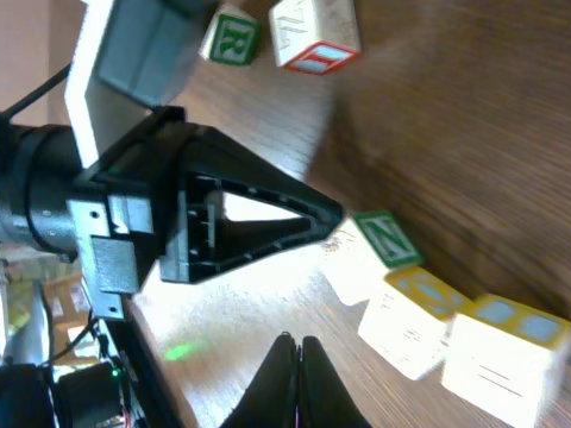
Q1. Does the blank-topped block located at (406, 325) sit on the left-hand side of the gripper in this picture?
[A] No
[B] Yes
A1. A

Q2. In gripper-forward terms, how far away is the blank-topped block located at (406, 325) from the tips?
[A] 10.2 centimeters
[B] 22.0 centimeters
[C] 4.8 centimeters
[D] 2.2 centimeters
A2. C

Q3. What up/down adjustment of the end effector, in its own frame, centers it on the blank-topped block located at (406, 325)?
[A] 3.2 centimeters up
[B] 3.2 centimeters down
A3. B

